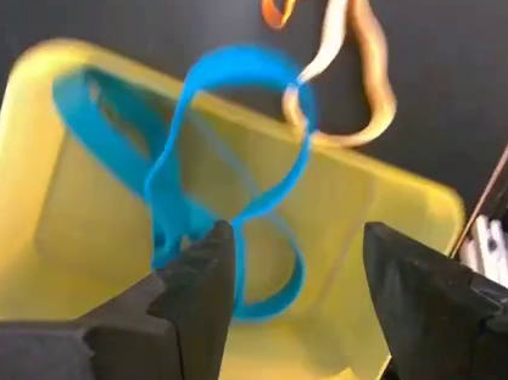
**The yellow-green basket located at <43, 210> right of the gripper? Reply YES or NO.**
NO.

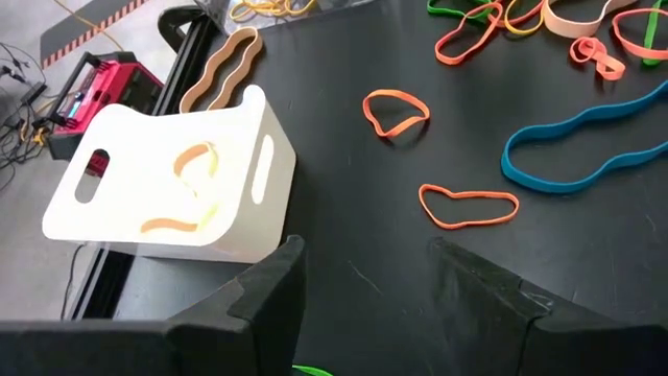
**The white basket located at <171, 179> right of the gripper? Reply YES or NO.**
NO.

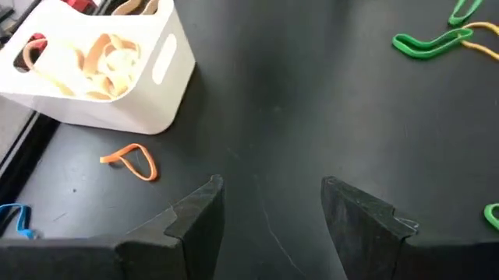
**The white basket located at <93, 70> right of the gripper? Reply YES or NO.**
NO.

